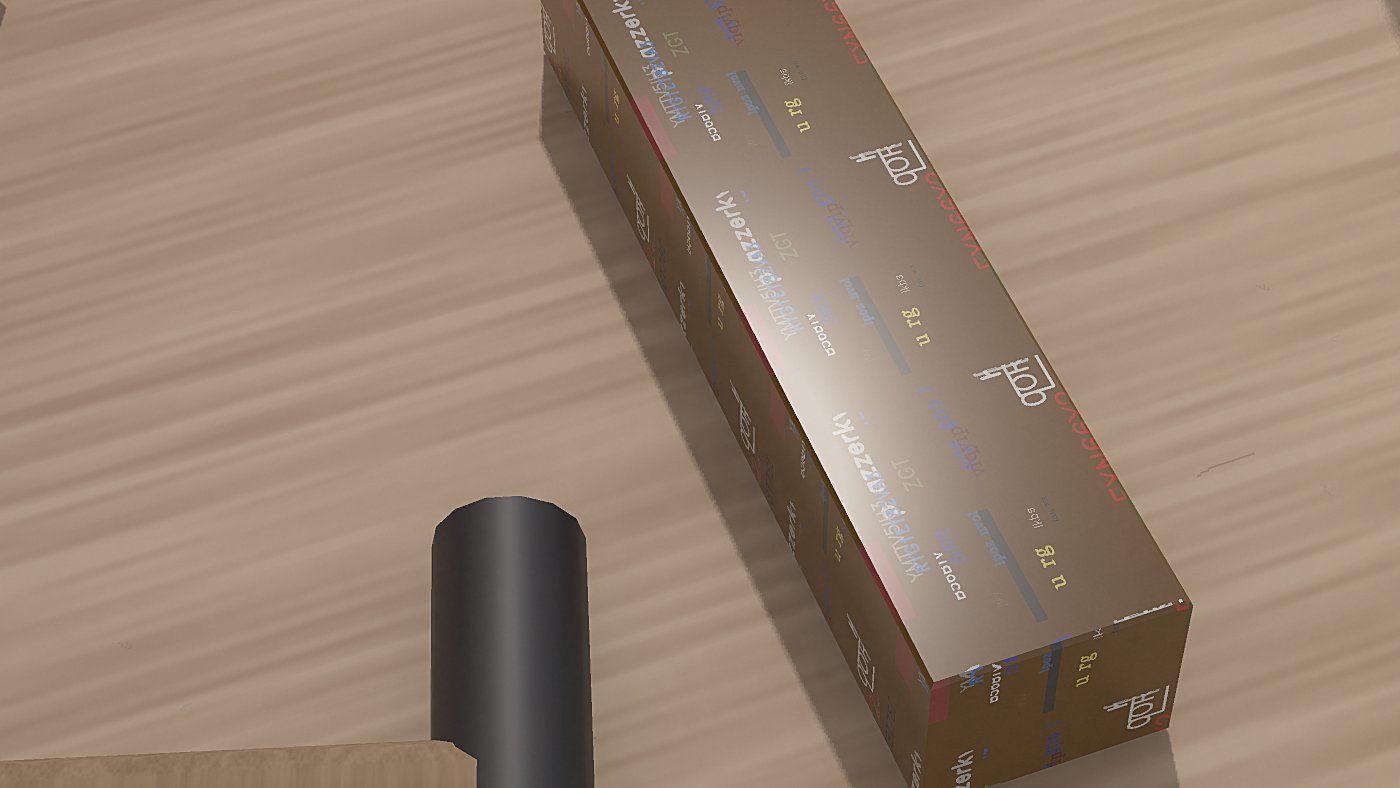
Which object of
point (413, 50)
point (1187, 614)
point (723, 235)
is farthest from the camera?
point (413, 50)

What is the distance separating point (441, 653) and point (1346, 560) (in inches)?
6.43

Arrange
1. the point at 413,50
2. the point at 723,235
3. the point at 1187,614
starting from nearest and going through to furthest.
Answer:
the point at 1187,614
the point at 723,235
the point at 413,50

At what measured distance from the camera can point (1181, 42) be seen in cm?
62.4

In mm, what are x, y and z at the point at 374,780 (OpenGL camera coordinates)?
(-52, -62, -481)

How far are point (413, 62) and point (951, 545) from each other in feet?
0.61

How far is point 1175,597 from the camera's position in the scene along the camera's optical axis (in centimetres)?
48.8

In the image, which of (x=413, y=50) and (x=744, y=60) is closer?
(x=744, y=60)

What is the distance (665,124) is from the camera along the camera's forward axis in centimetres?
55.7

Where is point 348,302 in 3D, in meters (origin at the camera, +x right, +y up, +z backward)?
(-0.068, 0.018, -0.580)

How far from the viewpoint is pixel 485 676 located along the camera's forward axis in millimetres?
492

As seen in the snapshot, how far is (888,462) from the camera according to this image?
50.6cm

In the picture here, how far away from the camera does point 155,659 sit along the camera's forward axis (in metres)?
0.53

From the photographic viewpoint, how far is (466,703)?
1.610 feet

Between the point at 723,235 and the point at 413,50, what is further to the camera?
the point at 413,50

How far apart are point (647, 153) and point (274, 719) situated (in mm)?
126

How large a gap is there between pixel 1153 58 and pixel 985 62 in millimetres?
35

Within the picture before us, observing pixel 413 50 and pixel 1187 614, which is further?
pixel 413 50

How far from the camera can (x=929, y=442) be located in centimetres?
50.9

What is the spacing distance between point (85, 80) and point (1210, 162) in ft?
0.75

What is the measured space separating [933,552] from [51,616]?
15.8cm

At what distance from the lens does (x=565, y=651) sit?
500 millimetres

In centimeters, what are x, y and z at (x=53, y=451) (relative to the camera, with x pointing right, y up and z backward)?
(-11.9, -1.1, -55.7)
